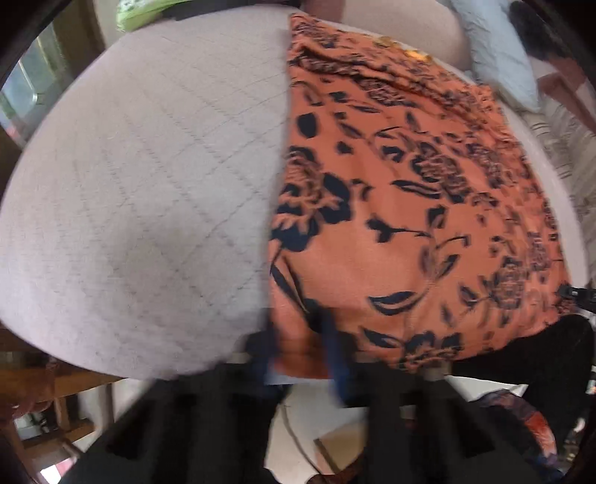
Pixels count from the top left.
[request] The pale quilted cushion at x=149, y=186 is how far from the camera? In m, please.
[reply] 0.114
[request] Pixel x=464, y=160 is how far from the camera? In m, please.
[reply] 0.162
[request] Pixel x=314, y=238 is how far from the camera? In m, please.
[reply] 0.113
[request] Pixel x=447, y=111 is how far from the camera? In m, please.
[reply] 0.203
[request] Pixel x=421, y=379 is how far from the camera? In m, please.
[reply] 0.060
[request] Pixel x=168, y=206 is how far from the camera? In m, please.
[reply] 0.112
